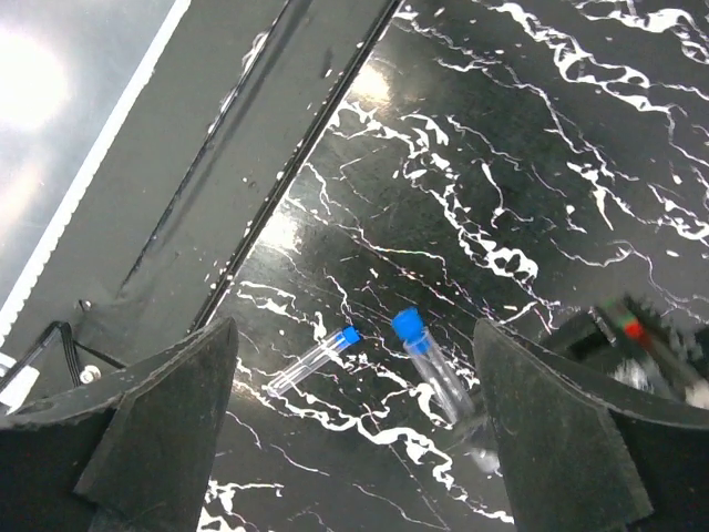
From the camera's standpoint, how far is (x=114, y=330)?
33.6 cm

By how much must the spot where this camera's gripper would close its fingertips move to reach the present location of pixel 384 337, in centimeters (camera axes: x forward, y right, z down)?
(19.9, 2.3, 3.4)

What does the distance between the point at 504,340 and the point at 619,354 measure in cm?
8.8

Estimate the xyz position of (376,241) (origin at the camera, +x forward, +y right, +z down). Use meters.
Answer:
(0.340, 0.013, -0.023)

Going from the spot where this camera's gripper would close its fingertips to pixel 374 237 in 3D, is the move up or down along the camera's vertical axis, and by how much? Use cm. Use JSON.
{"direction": "up", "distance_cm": 4.5}

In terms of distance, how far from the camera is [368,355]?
0.349 m

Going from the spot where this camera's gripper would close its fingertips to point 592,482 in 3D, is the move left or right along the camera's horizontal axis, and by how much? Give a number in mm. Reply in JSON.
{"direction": "right", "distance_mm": 42}

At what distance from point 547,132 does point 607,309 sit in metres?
0.195

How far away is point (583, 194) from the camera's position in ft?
1.123

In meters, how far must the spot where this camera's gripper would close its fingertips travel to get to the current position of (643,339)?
0.117

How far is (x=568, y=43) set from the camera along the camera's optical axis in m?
0.329

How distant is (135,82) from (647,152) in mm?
396

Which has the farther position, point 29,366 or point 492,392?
point 29,366

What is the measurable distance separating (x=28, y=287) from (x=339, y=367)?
24.8 centimetres

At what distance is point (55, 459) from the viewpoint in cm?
6.0

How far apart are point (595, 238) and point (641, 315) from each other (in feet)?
0.620

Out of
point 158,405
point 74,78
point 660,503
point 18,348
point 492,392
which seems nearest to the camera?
point 660,503

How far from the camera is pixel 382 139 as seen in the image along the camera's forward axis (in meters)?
0.331

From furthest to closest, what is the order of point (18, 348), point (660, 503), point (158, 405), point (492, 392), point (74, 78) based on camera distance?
point (18, 348)
point (74, 78)
point (492, 392)
point (158, 405)
point (660, 503)

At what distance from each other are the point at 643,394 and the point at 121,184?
0.346m

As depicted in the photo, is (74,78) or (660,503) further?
(74,78)

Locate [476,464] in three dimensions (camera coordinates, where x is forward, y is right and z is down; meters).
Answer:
(0.365, 0.100, 0.164)

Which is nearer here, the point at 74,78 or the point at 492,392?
the point at 492,392

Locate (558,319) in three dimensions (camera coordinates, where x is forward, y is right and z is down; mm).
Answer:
(353, 163, 40)

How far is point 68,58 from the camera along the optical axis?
0.312m

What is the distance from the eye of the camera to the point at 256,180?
0.329 m

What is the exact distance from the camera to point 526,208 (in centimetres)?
34.2
